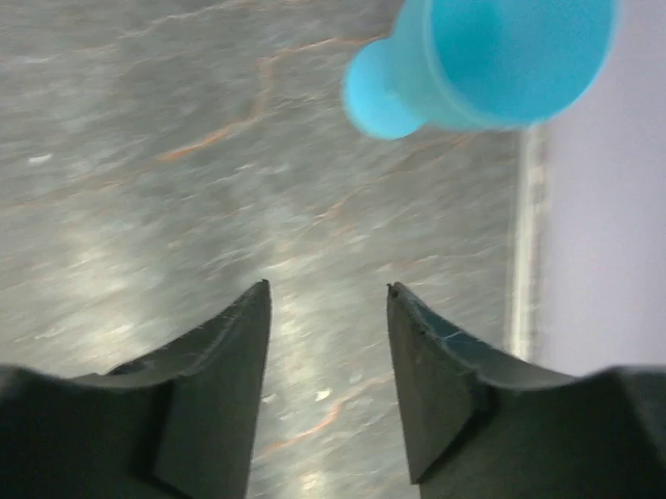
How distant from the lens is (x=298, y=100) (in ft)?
1.01

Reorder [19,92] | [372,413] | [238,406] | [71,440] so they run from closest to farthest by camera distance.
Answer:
[71,440], [238,406], [19,92], [372,413]

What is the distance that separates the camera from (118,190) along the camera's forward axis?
0.30 meters

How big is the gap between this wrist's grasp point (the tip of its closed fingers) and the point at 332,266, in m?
0.19

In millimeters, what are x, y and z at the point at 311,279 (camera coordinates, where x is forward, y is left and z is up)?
(338, 18, -23)

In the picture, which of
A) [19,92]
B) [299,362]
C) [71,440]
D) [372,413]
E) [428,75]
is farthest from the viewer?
[372,413]

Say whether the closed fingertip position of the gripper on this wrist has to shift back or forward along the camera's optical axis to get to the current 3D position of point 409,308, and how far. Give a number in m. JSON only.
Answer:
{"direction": "back", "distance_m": 0.034}

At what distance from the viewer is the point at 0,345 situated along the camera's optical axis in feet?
1.00

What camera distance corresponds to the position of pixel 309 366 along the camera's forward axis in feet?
1.16

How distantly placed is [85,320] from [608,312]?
0.42 m

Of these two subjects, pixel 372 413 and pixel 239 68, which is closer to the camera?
pixel 239 68

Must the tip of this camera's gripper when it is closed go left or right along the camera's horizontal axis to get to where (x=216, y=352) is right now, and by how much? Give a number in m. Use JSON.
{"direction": "left", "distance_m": 0.022}

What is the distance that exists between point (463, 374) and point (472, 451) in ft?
0.04

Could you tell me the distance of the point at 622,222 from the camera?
0.31 metres

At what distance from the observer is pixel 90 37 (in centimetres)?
27.4

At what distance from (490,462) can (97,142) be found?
0.32 m

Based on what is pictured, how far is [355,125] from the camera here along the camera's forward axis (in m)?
0.32

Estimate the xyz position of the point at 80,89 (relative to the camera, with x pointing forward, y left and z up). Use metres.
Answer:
(0.280, 0.176, 0.112)

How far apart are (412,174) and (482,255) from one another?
0.324 feet

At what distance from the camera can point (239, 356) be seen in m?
0.10

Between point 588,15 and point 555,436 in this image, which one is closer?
point 555,436

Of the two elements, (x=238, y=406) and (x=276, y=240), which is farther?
(x=276, y=240)

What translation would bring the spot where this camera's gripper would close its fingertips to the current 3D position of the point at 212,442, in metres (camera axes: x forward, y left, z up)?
(-0.073, 0.021, -0.019)

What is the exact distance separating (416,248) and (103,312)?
258 mm

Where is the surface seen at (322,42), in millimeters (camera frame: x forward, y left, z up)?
(301, 8, 156)

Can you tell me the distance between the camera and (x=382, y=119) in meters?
0.32

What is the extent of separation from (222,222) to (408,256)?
0.514 feet
